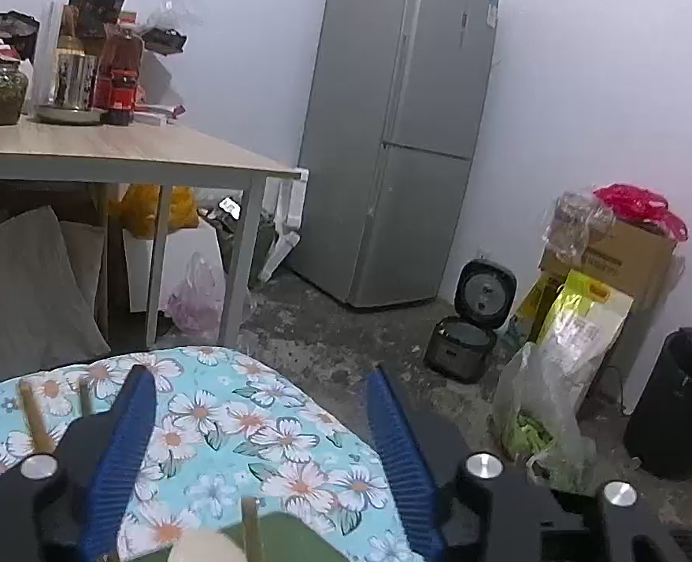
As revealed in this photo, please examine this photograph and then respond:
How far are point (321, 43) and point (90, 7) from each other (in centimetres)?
123.4

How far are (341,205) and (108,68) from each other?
4.214ft

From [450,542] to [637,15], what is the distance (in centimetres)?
233.5

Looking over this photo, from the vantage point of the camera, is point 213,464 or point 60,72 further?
point 60,72

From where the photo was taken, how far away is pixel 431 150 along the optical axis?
2.073m

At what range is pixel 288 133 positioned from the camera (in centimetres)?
234.2

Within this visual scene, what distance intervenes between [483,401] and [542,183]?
1054 millimetres

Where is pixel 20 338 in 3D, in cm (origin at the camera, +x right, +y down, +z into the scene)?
(-84.6, 16.6, 106.0)

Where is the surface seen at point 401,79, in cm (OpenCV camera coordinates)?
(24.7, -80.2, 183.1)

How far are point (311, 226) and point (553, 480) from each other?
1.578 m

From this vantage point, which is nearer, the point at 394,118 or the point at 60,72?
the point at 60,72

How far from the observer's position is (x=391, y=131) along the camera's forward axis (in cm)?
190.2

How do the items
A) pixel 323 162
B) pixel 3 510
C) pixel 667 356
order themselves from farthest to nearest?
1. pixel 323 162
2. pixel 667 356
3. pixel 3 510

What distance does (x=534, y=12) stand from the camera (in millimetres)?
1995

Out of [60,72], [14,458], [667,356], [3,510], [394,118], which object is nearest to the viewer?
[3,510]

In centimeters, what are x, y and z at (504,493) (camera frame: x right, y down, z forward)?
(2.9, 3.7, 7.7)

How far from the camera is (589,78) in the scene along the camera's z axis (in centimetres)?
184.9

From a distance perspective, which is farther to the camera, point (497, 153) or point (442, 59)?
point (497, 153)

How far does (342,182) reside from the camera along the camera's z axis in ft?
6.995

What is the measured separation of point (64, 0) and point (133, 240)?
3.400 ft

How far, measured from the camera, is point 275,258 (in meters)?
2.232

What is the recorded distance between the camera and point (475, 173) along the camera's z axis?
2379 mm

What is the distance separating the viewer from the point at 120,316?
153.7 centimetres
